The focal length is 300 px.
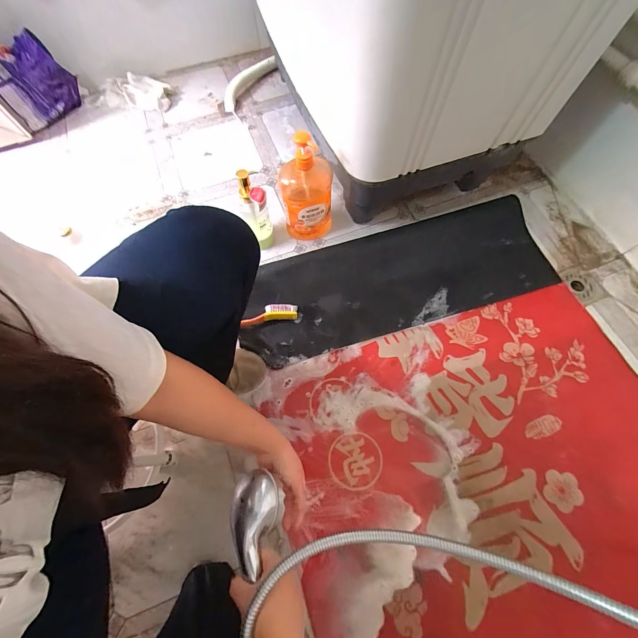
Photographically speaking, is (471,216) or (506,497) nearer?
(506,497)

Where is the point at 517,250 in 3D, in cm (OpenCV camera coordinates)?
(51.0, -17.5, 76.3)

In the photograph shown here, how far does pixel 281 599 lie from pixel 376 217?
2.510 feet

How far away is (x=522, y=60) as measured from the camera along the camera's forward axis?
0.494m

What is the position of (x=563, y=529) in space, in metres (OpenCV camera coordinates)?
(0.443, 0.382, 0.537)

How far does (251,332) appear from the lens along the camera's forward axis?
2.247 feet

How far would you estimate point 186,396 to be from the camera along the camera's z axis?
32.9 cm

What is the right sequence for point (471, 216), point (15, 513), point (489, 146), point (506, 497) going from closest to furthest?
point (15, 513) < point (506, 497) < point (489, 146) < point (471, 216)

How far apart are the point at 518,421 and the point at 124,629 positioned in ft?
2.699

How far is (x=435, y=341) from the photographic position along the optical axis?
0.690 metres

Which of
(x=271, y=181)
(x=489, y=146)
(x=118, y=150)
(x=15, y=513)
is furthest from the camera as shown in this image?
(x=118, y=150)

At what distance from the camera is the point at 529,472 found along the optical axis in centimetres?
58.6

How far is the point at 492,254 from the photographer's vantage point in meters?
0.748

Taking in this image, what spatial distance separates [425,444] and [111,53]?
1537mm

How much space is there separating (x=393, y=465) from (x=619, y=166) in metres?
0.890

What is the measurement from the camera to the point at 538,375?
65.9 centimetres

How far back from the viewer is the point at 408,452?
601 millimetres

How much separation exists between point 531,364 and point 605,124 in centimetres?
59.9

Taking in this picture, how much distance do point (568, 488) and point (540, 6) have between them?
80.7 cm

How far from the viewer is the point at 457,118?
56.6 cm

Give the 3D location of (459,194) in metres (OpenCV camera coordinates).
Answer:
(0.390, -0.347, 0.825)

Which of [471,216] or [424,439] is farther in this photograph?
[471,216]

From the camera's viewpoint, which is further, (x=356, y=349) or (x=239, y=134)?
(x=239, y=134)
